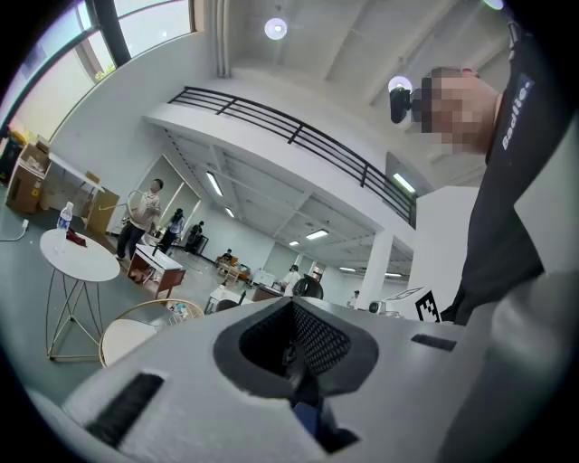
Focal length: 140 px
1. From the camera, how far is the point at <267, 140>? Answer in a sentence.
The point at <267, 140> has a depth from the camera of 1.836 m.
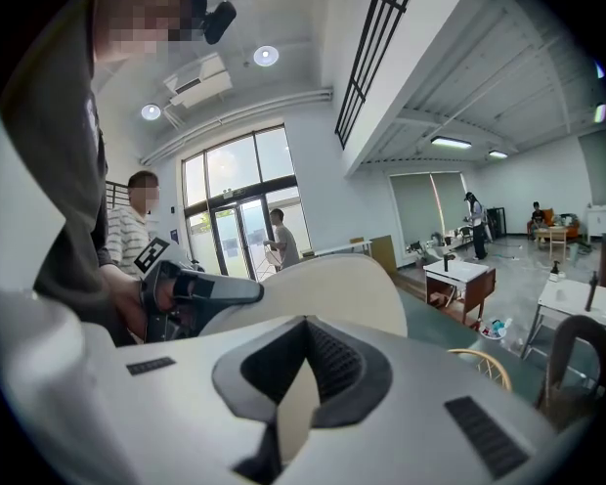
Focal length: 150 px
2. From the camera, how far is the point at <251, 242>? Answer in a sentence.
The point at <251, 242> has a depth from the camera of 3.655 m.
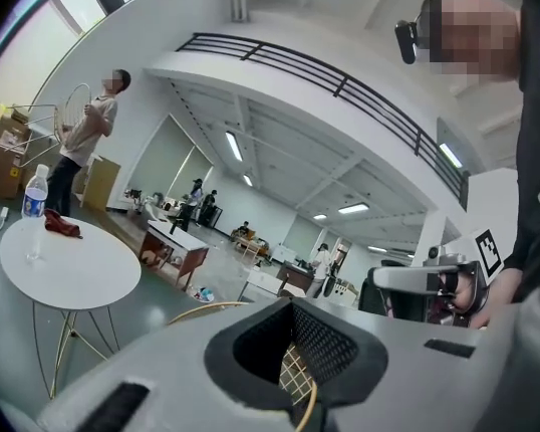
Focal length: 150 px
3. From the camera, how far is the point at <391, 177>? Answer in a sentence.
The point at <391, 177> has a depth from the camera of 1.604 m.
